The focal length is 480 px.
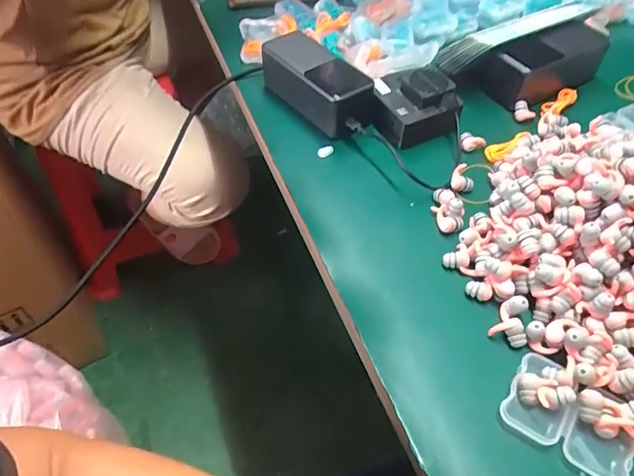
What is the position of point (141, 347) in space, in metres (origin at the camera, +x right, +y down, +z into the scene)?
(-0.417, 0.261, 1.132)

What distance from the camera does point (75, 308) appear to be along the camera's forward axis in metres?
1.11

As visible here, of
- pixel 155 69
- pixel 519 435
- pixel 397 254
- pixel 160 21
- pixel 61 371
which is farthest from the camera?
pixel 155 69

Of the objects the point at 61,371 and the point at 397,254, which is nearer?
the point at 397,254

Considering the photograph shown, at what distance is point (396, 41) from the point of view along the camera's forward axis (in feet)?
1.72

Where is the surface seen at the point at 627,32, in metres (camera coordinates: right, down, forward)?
(0.401, -0.266, 0.617)

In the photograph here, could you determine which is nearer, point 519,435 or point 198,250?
point 519,435

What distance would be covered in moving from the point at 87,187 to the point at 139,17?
0.71 meters

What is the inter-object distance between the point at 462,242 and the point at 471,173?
0.09 metres

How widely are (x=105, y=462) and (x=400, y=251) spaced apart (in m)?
0.25

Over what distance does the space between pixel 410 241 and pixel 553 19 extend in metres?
0.31

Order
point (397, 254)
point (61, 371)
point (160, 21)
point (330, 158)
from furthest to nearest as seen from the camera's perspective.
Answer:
1. point (160, 21)
2. point (61, 371)
3. point (330, 158)
4. point (397, 254)

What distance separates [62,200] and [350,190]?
1.23m

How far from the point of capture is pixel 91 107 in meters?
0.69

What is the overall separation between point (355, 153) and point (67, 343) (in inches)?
34.30

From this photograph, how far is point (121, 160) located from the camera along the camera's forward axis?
0.72 m

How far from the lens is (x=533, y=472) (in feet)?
0.95

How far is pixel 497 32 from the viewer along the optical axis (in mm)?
487

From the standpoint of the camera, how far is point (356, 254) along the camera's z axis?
1.260 feet

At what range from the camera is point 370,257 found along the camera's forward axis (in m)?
0.38

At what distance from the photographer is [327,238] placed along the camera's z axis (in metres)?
0.39

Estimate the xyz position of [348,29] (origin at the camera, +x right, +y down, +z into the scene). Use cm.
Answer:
(3.5, -23.2, 53.2)
